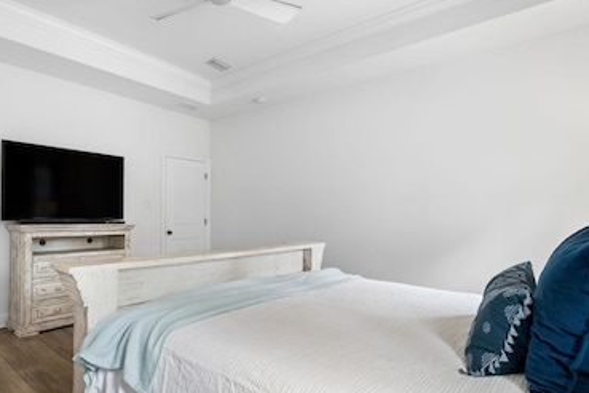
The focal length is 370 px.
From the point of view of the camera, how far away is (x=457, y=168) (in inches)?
148

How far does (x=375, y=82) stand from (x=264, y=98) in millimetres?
1218

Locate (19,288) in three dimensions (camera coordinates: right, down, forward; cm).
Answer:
(-245, 82, 280)

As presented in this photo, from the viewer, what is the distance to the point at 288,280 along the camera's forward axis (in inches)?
92.4

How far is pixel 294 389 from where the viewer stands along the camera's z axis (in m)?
1.02

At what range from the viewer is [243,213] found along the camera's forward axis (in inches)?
197

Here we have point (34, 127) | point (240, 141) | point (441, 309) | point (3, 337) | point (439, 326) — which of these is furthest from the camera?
point (240, 141)

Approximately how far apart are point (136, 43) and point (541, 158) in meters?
3.64

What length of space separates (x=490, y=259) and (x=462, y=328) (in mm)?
2073

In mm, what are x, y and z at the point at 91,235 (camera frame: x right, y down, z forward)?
(-2148, 412, 3496)

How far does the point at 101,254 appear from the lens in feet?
11.0

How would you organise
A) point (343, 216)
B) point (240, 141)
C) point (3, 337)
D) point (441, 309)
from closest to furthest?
1. point (441, 309)
2. point (3, 337)
3. point (343, 216)
4. point (240, 141)

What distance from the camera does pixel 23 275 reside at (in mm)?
2786

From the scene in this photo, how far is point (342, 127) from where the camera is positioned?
433 centimetres

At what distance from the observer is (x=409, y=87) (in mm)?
4003

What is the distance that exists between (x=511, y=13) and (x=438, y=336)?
2522 mm

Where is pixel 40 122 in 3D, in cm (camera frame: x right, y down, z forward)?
(-258, -76, 331)

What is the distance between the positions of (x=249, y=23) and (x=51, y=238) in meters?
2.80

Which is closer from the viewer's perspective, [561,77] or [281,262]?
[281,262]

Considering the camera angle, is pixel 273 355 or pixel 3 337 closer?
pixel 273 355

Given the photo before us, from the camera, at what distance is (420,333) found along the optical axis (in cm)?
161

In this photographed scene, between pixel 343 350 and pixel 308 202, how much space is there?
3.21 meters

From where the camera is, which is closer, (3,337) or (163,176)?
(3,337)
